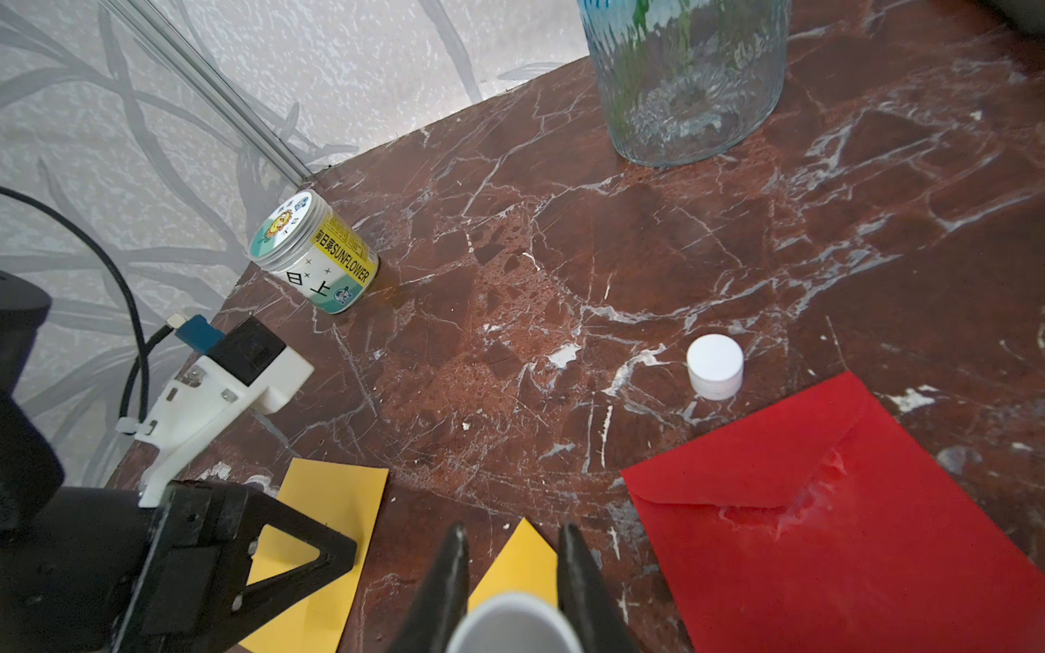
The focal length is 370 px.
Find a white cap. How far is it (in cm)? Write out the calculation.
Pixel: (716, 355)
Edges: (715, 334), (715, 399)
Apparent span = 399 - 334 = 65 px
True span: about 3.0 cm
Distance = focal length * true span / apparent span = 370 * 3.0 / 65 = 17.1 cm
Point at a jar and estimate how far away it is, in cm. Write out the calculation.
Pixel: (306, 248)
Edges: (289, 284), (344, 222)
Apparent span = sqrt((344 - 289)^2 + (284 - 222)^2) = 83 px
True span: about 7.5 cm
Distance = focal length * true span / apparent span = 370 * 7.5 / 83 = 33.4 cm
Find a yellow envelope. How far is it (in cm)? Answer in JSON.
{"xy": [335, 493], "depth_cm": 26.3}
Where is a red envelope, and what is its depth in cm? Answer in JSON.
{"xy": [825, 545], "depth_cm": 13.9}
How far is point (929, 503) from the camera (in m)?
0.13
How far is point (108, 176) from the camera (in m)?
0.49
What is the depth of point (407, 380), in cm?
29.0
